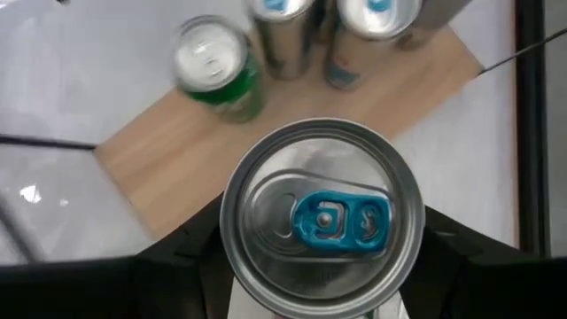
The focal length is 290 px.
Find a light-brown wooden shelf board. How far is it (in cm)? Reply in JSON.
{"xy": [170, 158], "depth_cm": 32.5}
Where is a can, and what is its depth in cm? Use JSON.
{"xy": [323, 211], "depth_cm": 8.4}
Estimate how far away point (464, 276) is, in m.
0.067
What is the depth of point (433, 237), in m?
0.077
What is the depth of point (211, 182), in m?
0.323
